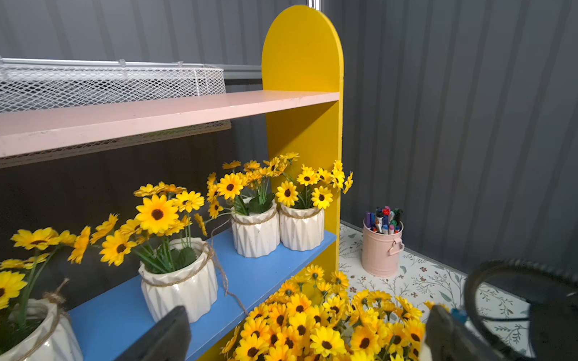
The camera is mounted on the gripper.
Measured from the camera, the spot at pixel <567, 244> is 46.1cm away.
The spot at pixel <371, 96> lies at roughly 68.2cm from the camera.
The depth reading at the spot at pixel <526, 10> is 41.9cm.
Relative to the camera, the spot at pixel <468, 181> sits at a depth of 56.0cm.
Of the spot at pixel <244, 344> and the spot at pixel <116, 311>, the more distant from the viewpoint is the spot at pixel <116, 311>.
